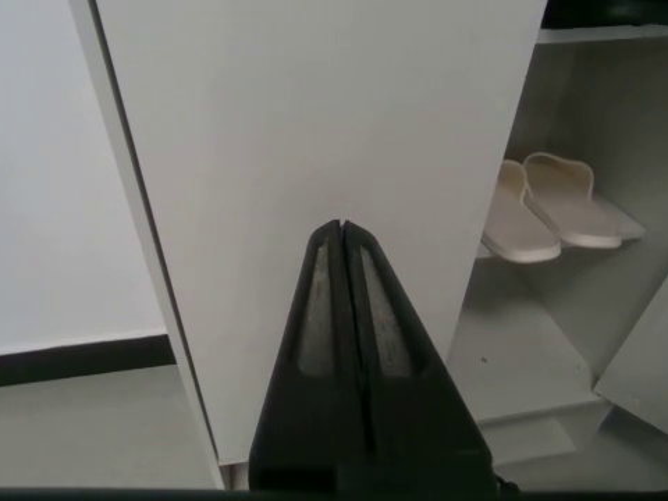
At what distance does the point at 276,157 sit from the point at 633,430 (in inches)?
30.22

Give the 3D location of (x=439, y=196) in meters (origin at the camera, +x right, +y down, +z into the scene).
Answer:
(0.074, -0.038, 0.332)

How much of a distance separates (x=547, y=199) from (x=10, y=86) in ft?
2.005

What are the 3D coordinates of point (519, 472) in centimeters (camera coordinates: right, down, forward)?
(27.2, 32.6, 68.2)

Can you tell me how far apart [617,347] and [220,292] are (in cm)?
50.8

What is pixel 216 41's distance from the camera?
22.8 centimetres

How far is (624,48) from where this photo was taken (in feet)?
1.761

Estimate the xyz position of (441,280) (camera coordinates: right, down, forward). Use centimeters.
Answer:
(8.9, 2.5, 38.8)

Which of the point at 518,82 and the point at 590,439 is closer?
the point at 518,82

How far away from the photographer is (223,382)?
15.61 inches

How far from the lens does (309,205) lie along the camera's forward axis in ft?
1.001

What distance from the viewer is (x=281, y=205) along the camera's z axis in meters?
0.299

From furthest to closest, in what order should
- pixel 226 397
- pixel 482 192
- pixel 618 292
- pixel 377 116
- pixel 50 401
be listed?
pixel 50 401
pixel 618 292
pixel 226 397
pixel 482 192
pixel 377 116

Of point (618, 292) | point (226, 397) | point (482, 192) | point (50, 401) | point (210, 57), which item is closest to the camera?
point (210, 57)

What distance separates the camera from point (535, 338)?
2.232 feet

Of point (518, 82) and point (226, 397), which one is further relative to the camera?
point (226, 397)

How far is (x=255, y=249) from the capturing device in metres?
0.315

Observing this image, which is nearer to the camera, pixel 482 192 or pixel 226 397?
pixel 482 192

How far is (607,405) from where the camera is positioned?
62.3cm

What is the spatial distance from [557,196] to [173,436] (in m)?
0.632

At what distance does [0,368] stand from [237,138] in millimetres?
702

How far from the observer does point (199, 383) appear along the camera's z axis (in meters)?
0.388

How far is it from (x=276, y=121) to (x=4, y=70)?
395mm
